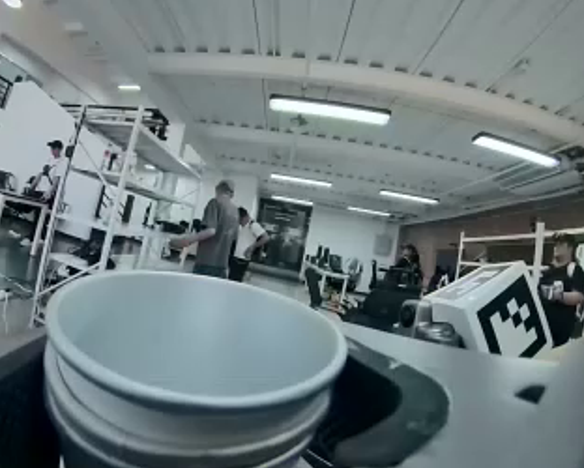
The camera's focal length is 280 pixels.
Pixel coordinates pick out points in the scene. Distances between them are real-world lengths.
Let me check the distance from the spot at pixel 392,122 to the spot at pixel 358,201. Best guess: 2.9 meters.
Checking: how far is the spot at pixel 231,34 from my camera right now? 2.2 meters or so.
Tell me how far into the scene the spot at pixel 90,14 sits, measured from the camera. Looks like 1.4 meters.
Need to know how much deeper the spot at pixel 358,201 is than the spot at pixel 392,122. Approximately 2.8 meters.
